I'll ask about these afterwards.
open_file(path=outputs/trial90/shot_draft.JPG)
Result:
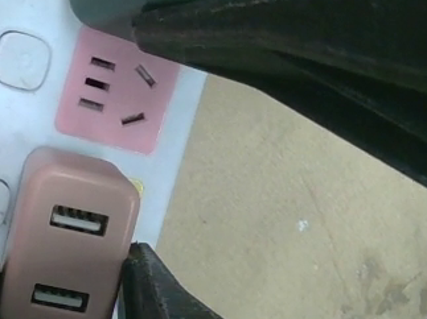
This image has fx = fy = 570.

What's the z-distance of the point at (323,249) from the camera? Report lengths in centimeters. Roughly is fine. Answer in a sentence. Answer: Relative to the camera, the point at (323,249) sits at a depth of 26 centimeters.
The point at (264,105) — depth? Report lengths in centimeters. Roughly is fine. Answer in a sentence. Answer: The range from the camera to the point at (264,105) is 23 centimeters.
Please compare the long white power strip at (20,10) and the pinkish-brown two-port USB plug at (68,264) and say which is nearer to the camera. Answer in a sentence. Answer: In this photo, of the long white power strip at (20,10) and the pinkish-brown two-port USB plug at (68,264), the one closer to the camera is the pinkish-brown two-port USB plug.
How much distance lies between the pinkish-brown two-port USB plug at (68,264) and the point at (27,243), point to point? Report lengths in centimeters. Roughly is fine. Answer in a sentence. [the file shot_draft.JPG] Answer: A string stretched from the pinkish-brown two-port USB plug at (68,264) to the point at (27,243) would measure 1 centimeter.
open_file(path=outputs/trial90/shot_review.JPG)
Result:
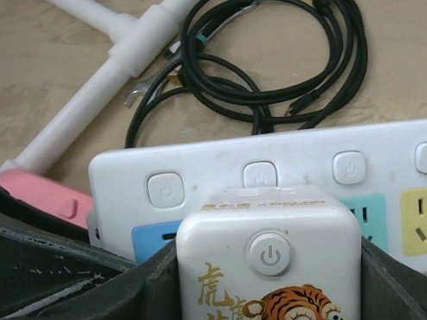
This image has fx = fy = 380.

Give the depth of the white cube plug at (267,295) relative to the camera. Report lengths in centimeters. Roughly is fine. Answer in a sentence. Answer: The z-distance from the camera to the white cube plug at (267,295) is 11 centimeters.
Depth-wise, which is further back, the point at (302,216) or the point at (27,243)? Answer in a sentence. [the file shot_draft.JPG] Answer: Between the point at (302,216) and the point at (27,243), the object deeper in the scene is the point at (302,216).
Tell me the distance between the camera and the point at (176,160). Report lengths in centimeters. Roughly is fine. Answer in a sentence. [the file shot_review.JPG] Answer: Looking through the camera, the point at (176,160) is about 17 centimeters away.
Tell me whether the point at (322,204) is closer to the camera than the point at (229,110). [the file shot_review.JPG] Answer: Yes.
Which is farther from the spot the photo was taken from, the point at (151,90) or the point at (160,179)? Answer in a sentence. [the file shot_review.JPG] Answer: Of the point at (151,90) and the point at (160,179), the more distant from the viewpoint is the point at (151,90).
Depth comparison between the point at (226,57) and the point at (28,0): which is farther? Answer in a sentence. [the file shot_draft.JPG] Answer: Given the point at (226,57) and the point at (28,0), the farther one from the lens is the point at (28,0).
